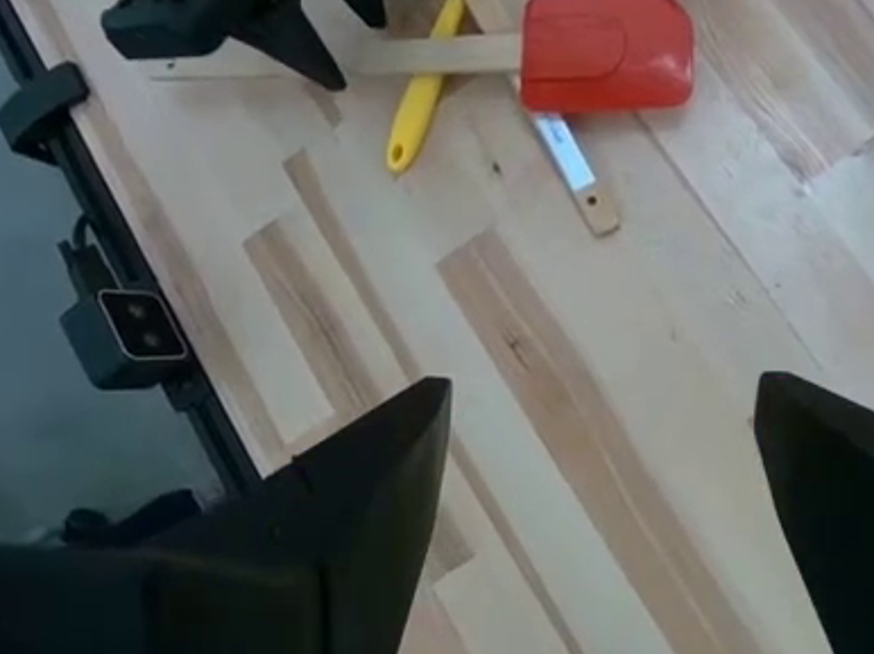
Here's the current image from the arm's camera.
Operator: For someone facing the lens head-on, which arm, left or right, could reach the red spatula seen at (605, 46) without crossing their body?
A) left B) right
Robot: A
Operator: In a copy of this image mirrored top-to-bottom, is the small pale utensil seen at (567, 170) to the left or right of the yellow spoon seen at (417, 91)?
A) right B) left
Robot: A
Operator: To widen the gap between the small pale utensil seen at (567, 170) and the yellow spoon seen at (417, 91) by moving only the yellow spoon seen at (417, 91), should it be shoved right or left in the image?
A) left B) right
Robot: A
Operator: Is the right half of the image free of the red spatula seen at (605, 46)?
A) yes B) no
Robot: B
